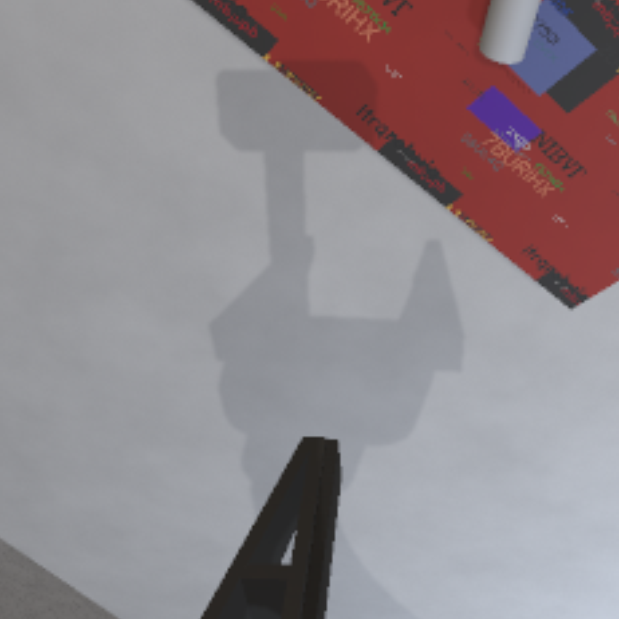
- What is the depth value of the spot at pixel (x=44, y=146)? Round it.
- about 0.38 m
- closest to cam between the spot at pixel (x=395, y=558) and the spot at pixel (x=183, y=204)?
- the spot at pixel (x=183, y=204)
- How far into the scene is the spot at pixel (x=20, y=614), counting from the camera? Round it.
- about 2.66 m
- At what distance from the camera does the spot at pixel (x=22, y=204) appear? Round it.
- about 0.41 m
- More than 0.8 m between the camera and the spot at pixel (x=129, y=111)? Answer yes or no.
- no
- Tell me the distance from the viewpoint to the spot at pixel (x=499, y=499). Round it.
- about 0.51 m
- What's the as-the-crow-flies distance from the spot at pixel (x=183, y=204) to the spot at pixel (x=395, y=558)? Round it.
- about 0.33 m
